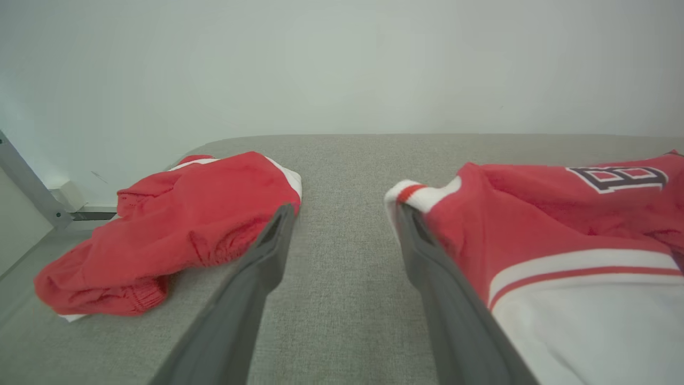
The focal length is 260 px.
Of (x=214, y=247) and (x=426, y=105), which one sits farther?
(x=426, y=105)

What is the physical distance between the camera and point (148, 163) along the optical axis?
668 mm

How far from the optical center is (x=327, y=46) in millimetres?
502

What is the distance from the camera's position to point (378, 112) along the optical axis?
571mm

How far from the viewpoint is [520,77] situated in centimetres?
51.5

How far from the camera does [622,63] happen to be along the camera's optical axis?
1.582 ft

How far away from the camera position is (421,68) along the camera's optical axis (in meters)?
0.516

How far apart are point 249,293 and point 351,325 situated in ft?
0.400

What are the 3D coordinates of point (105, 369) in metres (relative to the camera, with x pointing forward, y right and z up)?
(0.160, -0.157, -0.109)

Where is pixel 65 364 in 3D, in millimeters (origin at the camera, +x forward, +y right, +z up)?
(163, -191, -110)

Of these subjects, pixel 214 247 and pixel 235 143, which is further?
pixel 235 143

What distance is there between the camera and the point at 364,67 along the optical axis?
1.706 feet

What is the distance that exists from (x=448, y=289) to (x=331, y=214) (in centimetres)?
19.1

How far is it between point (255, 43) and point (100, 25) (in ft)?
1.055

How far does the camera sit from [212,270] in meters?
0.211

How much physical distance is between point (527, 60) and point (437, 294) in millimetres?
631

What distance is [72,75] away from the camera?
54.0cm

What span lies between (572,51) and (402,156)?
462 mm

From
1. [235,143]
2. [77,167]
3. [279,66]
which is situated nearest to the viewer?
[235,143]

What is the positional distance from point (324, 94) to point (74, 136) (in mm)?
659

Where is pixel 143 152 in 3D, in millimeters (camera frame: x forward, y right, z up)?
(648, -513, 136)

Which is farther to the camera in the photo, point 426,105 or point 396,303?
point 426,105

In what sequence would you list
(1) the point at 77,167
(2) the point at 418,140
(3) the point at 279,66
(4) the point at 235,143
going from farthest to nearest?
(1) the point at 77,167, (3) the point at 279,66, (4) the point at 235,143, (2) the point at 418,140
